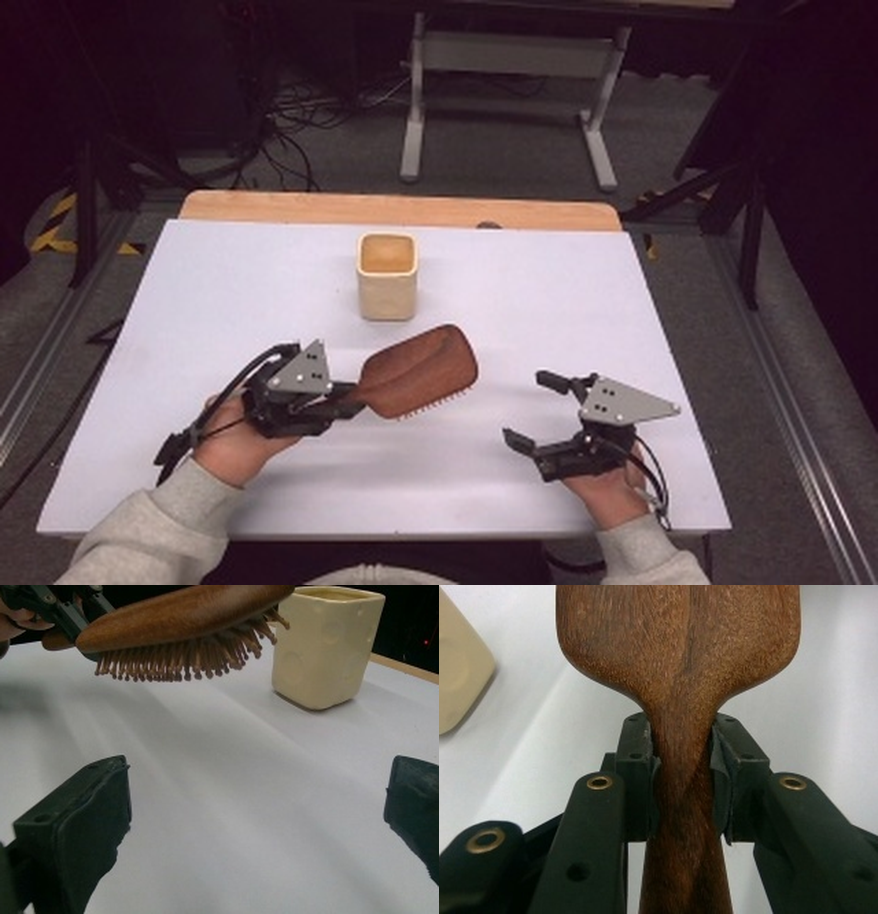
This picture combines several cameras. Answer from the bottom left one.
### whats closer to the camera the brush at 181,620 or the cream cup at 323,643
The brush.

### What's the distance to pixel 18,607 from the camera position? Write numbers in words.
Two hundred seventeen millimetres.

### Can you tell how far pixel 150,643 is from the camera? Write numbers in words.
One hundred sixty millimetres.

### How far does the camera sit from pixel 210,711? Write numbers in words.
Three hundred nineteen millimetres.

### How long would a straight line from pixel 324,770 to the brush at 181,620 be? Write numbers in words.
One hundred sixty-three millimetres.

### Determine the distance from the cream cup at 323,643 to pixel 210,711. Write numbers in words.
One hundred twenty-nine millimetres.

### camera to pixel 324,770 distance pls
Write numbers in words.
Two hundred forty-one millimetres.

